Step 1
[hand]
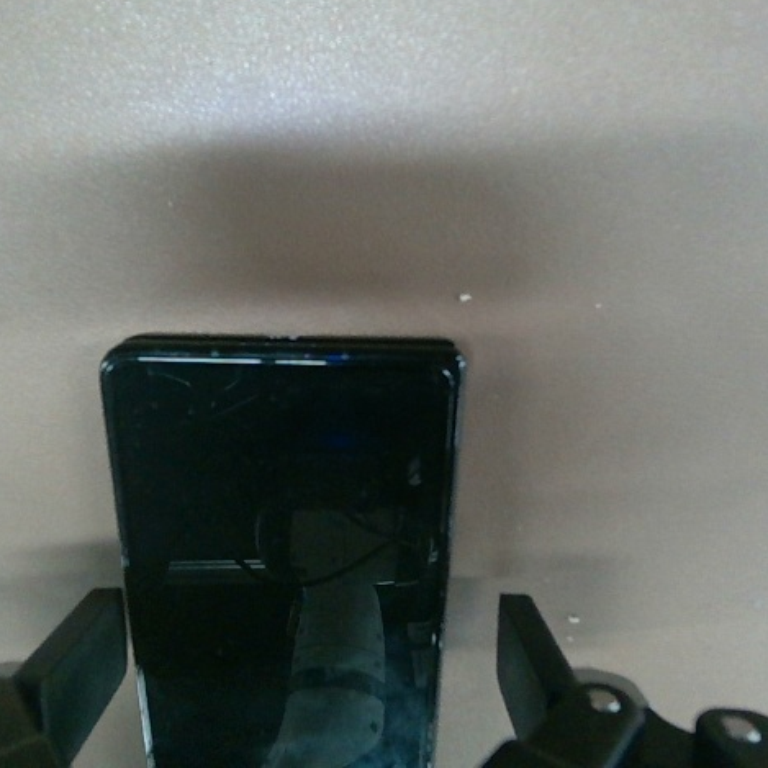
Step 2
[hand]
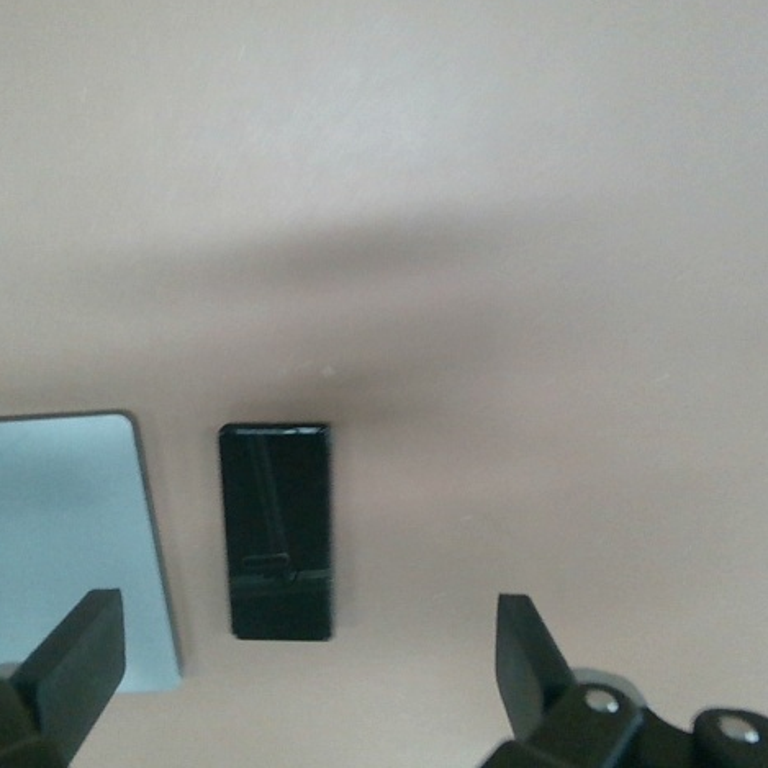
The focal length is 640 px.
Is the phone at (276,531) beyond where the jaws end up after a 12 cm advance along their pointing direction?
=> yes
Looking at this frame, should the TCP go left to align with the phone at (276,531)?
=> yes
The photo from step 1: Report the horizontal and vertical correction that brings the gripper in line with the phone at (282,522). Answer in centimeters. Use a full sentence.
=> Aligning the claw with the phone at (282,522) in the tool frame takes 0.6 cm to the left and 3.3 cm up.
